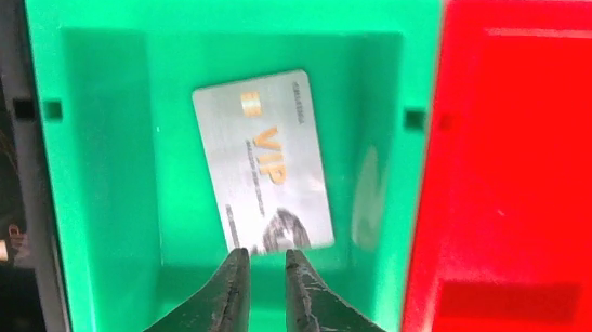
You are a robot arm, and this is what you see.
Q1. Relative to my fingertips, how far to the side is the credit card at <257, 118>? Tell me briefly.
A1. About 0.5 centimetres to the left.

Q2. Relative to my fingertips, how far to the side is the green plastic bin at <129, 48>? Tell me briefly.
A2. About 5.7 centimetres to the left.

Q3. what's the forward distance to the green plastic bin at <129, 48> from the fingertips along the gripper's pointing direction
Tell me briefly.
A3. Still 9.1 centimetres.

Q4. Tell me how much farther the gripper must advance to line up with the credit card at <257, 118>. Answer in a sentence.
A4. I'd say 9.0 centimetres.

